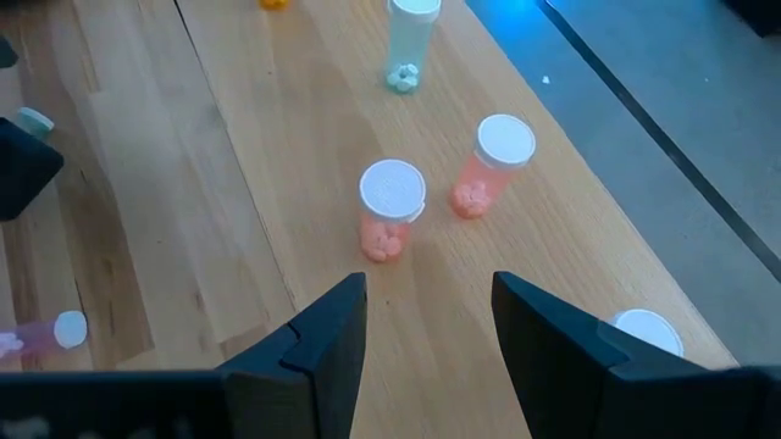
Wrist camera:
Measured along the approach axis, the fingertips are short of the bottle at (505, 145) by 7.6cm.
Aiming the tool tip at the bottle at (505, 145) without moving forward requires 3.6cm to the right and 2.6cm up.
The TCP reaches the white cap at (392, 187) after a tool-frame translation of 1.3cm to the left, 1.3cm up and 5.5cm forward.
